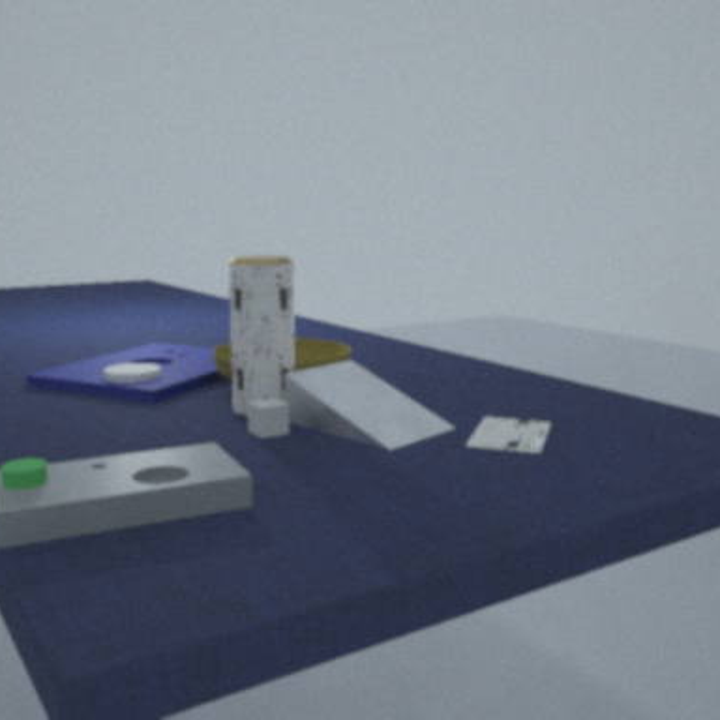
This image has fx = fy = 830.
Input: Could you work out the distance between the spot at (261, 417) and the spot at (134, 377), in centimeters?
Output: 20 cm.
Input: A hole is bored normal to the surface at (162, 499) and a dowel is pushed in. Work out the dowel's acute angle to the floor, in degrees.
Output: 1 degree.
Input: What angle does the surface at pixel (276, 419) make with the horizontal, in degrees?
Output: 90 degrees.
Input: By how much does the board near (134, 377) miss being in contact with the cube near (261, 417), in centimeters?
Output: 13 cm.
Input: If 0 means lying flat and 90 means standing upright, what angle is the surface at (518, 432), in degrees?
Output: 0 degrees.
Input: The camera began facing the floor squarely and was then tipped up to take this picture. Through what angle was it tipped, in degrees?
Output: 79 degrees.
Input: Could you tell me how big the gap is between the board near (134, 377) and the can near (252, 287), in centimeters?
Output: 8 cm.
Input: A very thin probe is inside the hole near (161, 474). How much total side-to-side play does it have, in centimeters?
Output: 3 cm.
